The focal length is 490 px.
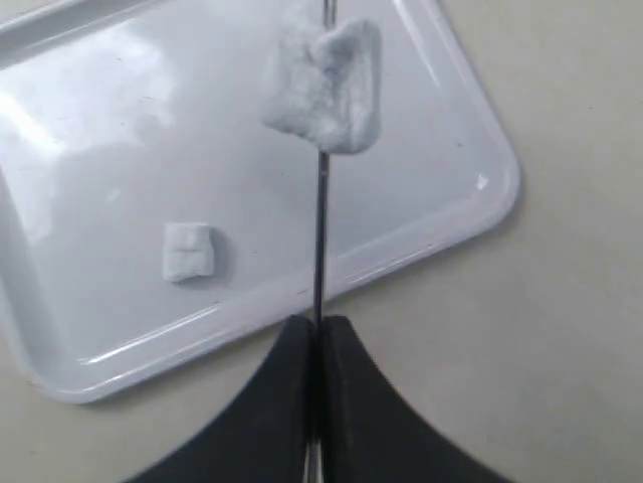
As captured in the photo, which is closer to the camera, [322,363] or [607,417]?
[322,363]

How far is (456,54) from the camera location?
259mm

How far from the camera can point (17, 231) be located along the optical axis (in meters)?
0.25

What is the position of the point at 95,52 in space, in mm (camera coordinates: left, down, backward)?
(119, -90, -266)

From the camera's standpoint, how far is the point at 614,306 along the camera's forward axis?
24.4 centimetres

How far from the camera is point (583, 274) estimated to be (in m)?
0.25

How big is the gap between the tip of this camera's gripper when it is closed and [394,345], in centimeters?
13.1

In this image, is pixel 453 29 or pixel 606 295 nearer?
pixel 606 295

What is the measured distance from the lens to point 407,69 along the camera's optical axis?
262mm

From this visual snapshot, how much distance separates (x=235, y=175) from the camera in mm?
255

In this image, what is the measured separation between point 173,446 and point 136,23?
0.22m

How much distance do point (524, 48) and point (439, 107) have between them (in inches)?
2.24

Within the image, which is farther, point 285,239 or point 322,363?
point 285,239

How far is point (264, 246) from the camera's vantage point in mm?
250

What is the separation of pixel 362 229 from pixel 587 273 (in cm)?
11.3

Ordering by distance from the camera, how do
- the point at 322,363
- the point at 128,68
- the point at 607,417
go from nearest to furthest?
the point at 322,363 < the point at 607,417 < the point at 128,68

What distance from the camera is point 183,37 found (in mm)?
266

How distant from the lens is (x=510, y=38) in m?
0.27

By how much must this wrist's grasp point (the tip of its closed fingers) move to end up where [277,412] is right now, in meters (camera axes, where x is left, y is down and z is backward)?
(0.006, -0.003, 0.044)

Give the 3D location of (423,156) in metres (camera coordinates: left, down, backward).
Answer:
(-0.053, -0.033, -0.255)

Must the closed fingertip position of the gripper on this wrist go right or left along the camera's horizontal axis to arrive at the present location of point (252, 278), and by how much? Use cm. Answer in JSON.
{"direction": "left", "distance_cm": 3.3}

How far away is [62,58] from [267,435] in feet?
0.86

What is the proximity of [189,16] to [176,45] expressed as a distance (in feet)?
0.06

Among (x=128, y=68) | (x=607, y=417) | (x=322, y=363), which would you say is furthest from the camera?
(x=128, y=68)

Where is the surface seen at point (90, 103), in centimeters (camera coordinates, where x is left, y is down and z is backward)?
(12.1, -6.2, -26.3)

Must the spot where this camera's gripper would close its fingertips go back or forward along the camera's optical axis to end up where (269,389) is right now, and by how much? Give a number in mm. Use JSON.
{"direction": "back", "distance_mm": 37}

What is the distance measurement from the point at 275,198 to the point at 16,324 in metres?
0.14
